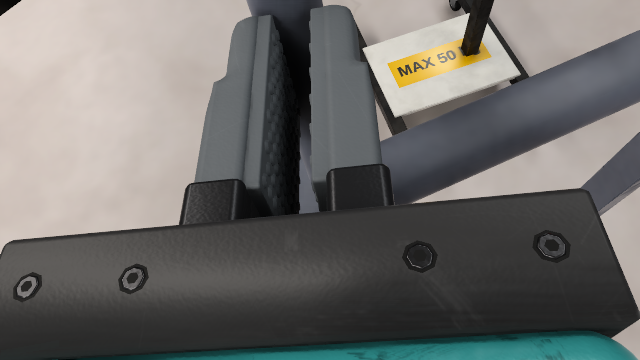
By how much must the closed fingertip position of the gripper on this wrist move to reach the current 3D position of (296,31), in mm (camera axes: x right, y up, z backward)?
(-2, 7, 10)

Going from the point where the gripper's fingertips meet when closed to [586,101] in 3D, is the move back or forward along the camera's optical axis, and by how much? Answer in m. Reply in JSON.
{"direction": "forward", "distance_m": 0.121}

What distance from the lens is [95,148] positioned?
1531 mm

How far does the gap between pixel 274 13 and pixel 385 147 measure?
0.144 m

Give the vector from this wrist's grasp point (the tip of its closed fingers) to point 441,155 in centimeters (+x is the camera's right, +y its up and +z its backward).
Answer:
(7.0, -1.9, -11.4)

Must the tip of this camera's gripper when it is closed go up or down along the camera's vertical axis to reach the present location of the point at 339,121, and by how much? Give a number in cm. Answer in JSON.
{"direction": "down", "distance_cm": 2.1}

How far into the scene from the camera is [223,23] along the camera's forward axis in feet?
5.596

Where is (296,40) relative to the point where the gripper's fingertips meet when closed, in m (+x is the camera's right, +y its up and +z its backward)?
(-0.002, 0.005, 0.007)

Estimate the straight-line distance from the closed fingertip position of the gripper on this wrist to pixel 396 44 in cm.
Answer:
137.8

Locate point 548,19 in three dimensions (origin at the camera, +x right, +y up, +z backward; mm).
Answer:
(791, 555, -1549)

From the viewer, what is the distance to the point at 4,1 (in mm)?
329

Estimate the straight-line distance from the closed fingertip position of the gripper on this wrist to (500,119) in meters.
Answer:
0.156

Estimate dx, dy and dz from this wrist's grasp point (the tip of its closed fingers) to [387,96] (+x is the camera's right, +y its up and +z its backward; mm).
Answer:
(207, 219, -1219)

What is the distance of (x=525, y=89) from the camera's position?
0.824 feet

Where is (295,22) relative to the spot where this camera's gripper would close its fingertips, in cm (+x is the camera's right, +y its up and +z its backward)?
(-0.2, 0.9, 1.2)

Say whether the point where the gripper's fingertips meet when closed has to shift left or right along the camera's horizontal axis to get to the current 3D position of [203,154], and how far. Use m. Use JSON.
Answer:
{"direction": "left", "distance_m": 0.019}

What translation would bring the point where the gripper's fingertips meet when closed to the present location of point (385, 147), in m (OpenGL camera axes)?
(0.040, -0.014, -0.119)

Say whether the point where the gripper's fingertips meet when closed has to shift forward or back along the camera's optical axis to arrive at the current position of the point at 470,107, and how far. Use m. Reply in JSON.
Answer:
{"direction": "forward", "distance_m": 0.126}
